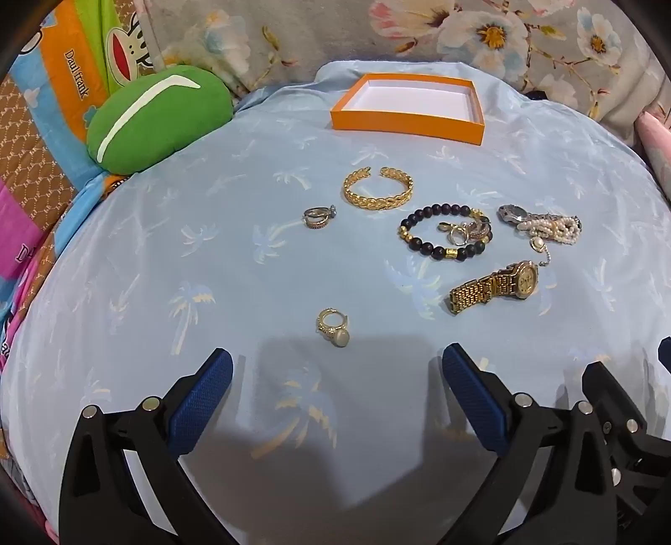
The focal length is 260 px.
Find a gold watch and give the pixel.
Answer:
(495, 285)

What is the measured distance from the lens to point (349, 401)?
0.11m

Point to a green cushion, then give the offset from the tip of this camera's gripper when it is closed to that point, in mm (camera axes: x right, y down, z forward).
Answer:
[159,122], offset (-352, -336, 232)

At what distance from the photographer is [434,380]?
0.11 meters

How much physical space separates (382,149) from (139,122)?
48.1 cm

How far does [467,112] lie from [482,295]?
37.1 cm

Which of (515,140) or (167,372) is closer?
(167,372)

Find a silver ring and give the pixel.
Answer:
(320, 217)

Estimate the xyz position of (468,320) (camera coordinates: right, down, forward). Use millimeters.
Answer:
(72, 26, 125)

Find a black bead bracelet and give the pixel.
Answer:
(440,251)

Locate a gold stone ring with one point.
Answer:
[334,327]

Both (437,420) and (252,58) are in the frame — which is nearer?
(437,420)

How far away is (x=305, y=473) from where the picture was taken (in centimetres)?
8.7

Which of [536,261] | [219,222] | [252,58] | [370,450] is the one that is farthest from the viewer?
[252,58]

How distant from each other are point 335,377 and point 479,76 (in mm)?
572

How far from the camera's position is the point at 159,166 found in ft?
1.21

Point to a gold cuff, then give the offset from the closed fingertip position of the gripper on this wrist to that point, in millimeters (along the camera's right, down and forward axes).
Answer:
(378, 191), offset (36, -103, 78)

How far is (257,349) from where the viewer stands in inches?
5.11

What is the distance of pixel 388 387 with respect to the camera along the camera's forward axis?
11.0 cm

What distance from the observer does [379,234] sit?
17.5 centimetres

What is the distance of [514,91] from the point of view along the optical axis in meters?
0.33

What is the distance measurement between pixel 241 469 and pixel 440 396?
0.10 meters

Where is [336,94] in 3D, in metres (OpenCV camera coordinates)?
(0.002, -0.342, 0.412)
